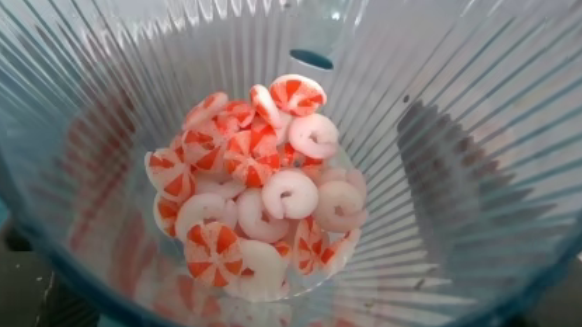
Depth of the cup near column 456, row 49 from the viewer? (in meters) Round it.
0.12 m
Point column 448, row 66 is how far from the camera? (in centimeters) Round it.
12 cm
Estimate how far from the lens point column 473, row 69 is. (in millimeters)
117 mm
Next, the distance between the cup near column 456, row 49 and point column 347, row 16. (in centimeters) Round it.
3 cm
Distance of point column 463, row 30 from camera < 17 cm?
Yes
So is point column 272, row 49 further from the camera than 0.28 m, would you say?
No
